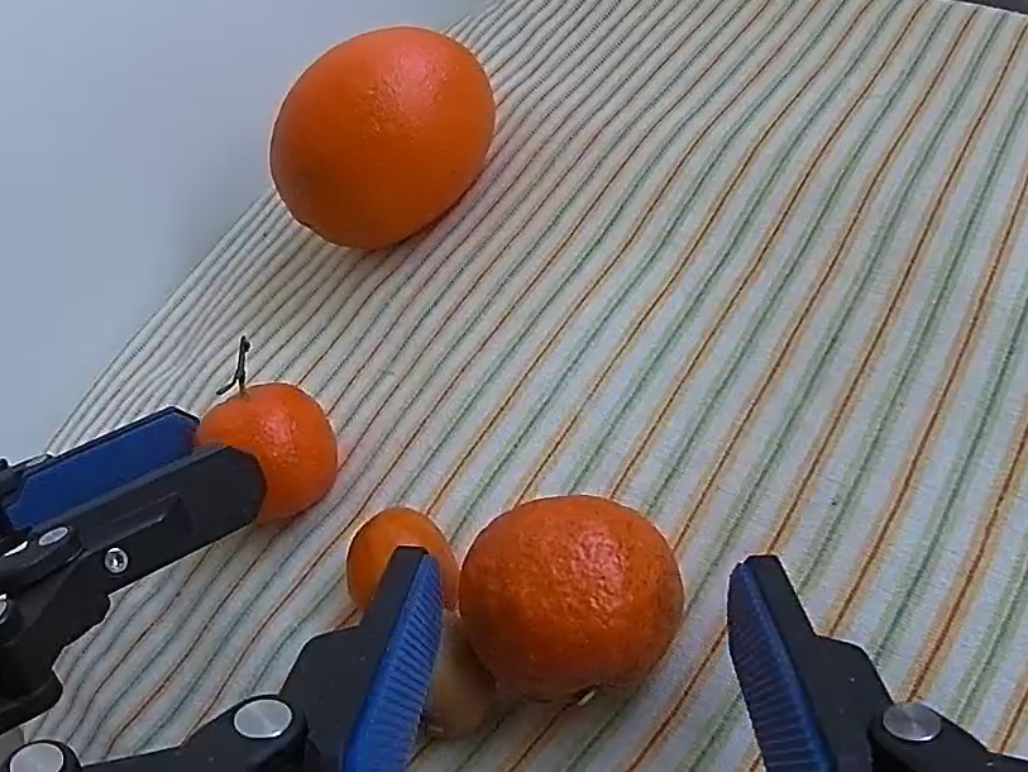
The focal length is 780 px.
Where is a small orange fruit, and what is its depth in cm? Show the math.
Location: (567, 589)
Opposite edges: (461, 618), (678, 569)
Apparent size = √((678 - 461)² + (618 - 569)²) = 222 px
Physical size ≈ 3.6 cm
Depth = focal length · physical size / apparent size = 780 · 3.6 / 222 = 12.6 cm
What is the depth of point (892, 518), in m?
0.132
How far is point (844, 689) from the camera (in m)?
0.083
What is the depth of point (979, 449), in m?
0.132
